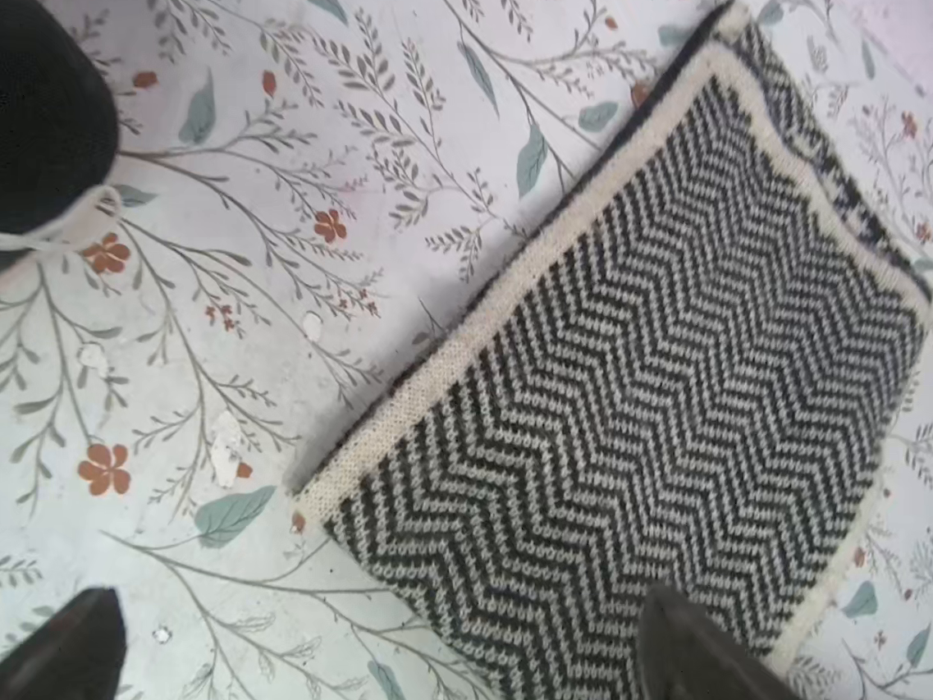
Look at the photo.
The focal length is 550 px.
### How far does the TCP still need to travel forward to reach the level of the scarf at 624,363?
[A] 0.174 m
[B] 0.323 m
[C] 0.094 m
A

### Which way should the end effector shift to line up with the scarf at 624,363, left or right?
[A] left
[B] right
B

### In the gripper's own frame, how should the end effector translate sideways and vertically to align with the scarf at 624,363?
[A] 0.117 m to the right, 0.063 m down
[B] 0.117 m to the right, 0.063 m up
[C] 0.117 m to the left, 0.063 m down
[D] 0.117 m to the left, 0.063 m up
A

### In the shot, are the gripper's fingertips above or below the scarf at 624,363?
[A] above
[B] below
B

